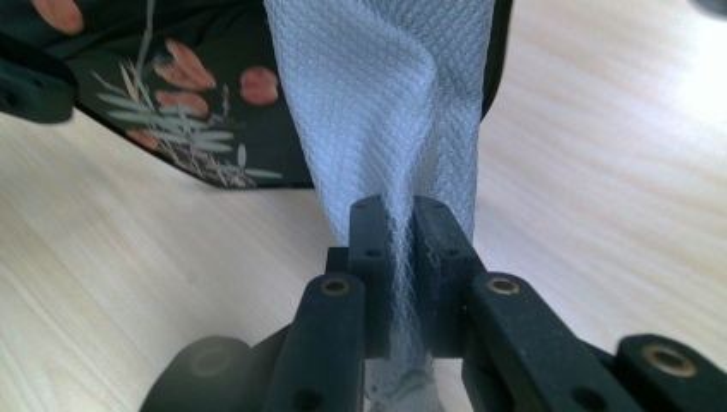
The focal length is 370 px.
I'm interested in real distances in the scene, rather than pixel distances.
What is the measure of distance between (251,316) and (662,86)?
0.28m

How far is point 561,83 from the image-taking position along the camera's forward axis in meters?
0.24

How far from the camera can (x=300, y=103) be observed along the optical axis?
0.360 ft

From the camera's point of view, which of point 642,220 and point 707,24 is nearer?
point 642,220

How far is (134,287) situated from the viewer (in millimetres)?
208

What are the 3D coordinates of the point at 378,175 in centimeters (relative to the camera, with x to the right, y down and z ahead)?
(0.4, -0.8, 9.8)

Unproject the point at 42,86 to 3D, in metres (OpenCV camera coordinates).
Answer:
(-0.129, -0.048, 0.149)

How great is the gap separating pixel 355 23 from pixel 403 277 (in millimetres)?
67

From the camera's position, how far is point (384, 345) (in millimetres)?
81

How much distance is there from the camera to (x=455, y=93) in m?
0.11

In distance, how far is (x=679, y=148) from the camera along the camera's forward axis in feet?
0.71

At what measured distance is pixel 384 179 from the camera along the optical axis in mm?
97

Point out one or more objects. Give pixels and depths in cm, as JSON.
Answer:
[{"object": "lining cloth", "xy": [386, 110], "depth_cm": 9.9}]

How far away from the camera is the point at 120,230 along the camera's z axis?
220 mm

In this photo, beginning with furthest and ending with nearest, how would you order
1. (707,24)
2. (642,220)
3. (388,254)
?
(707,24) → (642,220) → (388,254)

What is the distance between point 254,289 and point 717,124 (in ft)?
0.94

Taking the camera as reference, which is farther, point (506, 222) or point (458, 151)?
point (506, 222)

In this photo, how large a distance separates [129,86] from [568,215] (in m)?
0.23
